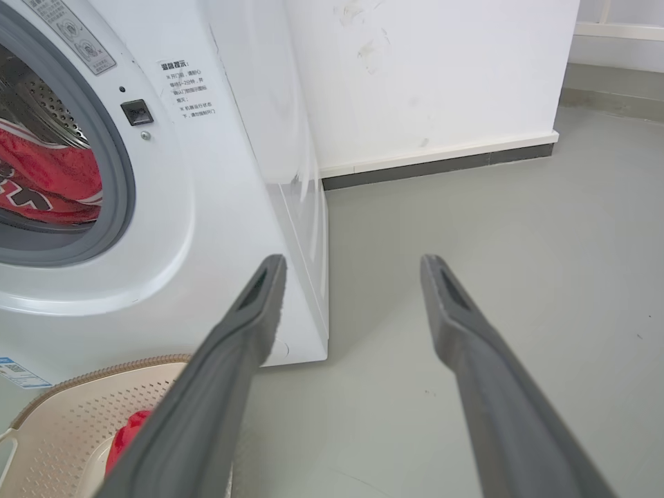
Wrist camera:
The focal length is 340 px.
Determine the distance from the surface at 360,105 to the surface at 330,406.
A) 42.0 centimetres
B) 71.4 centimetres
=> B
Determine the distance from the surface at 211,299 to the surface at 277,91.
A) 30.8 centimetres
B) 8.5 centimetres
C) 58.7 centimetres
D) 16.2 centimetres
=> A
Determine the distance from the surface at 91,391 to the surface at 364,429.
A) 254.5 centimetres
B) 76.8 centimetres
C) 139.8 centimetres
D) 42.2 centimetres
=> D
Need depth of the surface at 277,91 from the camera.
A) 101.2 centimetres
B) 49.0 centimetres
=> B
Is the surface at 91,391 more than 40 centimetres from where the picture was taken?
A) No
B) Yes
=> B
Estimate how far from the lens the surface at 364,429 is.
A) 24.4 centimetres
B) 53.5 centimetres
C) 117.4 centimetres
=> B
